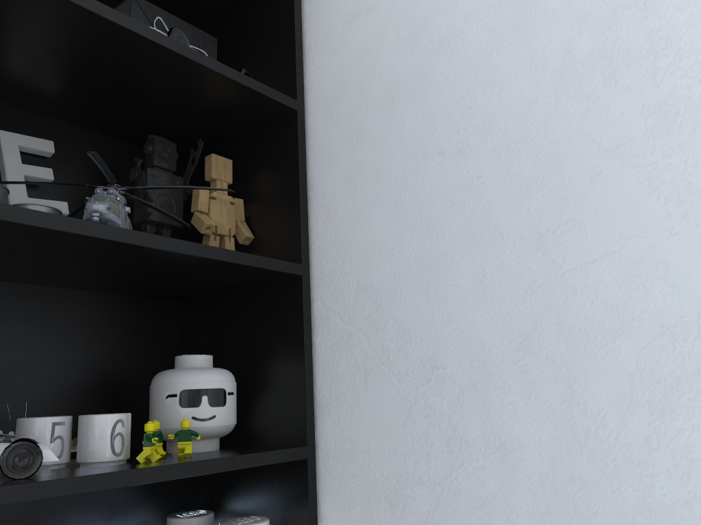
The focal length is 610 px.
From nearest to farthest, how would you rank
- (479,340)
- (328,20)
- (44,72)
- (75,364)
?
(479,340) < (44,72) < (75,364) < (328,20)

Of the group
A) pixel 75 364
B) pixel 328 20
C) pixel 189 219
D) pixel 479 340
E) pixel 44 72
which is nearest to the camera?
pixel 479 340

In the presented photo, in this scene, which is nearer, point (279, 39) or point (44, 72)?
point (44, 72)

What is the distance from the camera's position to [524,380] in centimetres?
80

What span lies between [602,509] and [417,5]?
790mm

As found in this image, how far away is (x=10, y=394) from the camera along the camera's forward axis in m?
0.96

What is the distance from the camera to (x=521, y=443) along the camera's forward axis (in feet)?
2.58

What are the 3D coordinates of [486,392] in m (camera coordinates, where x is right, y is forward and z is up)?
(0.19, 0.83, -0.17)

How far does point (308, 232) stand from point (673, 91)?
593 mm

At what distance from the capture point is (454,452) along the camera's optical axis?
2.77 ft

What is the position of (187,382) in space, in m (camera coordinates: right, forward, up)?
(-0.25, 0.95, -0.18)

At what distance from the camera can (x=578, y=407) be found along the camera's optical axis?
748 mm

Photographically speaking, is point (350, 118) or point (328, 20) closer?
point (350, 118)

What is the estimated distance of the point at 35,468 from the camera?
691mm

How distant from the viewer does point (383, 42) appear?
1.03m

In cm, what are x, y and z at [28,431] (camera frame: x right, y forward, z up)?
(-41, 78, -21)

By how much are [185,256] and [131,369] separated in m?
0.37

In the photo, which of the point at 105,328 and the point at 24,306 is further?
the point at 105,328

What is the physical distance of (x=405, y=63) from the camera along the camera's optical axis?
0.99 metres

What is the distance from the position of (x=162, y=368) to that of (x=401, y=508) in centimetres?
55

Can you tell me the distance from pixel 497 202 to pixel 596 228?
14 centimetres

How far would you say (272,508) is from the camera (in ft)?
3.31

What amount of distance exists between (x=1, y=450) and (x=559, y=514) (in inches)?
26.2
